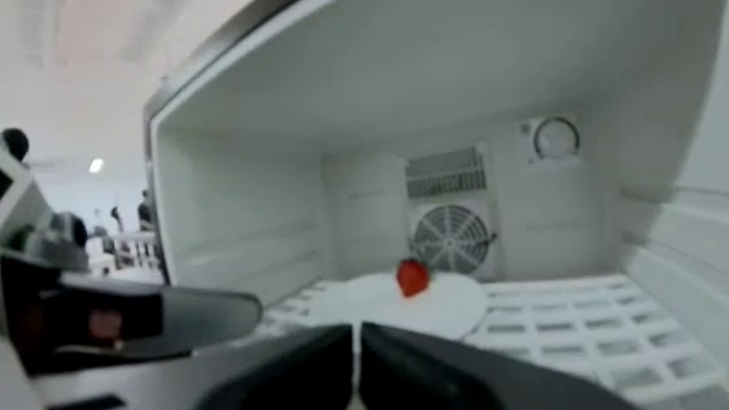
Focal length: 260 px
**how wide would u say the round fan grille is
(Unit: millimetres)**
Around 80 mm.

